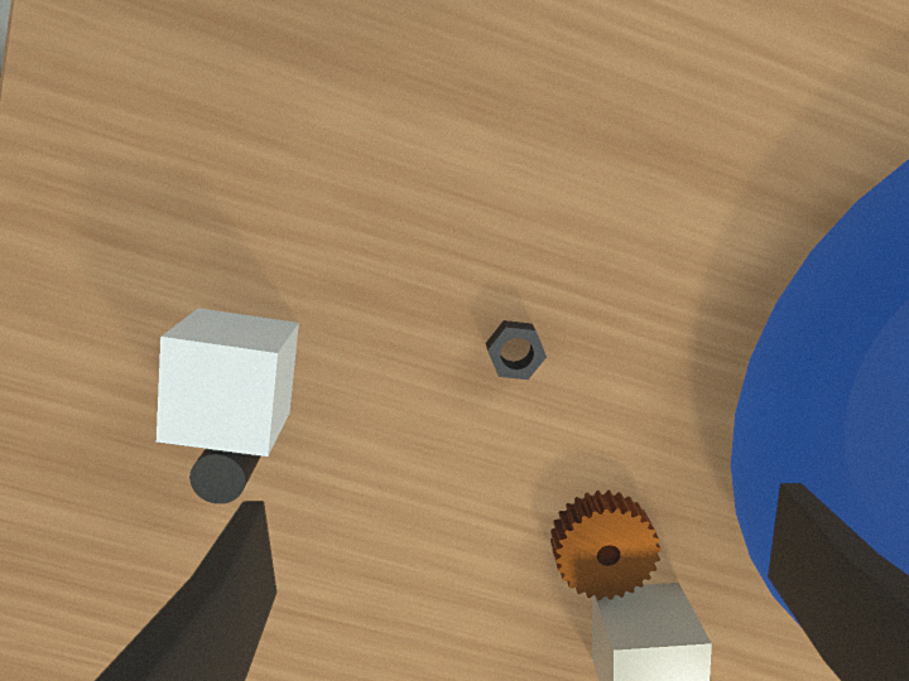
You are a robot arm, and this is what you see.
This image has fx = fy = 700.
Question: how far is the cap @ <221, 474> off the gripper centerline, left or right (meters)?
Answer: My estimate is 0.079 metres left.

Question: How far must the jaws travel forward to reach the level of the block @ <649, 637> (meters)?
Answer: 0.070 metres in the pointing direction.

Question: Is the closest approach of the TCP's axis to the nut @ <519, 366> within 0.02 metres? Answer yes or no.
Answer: Yes

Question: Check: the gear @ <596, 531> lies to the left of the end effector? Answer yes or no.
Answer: No

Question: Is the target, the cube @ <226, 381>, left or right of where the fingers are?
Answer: left

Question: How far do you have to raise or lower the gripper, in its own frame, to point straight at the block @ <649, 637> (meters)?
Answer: Just 0.086 metres down.

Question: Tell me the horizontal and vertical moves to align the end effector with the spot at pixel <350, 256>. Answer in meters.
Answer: About 0.044 metres left and 0.033 metres up.

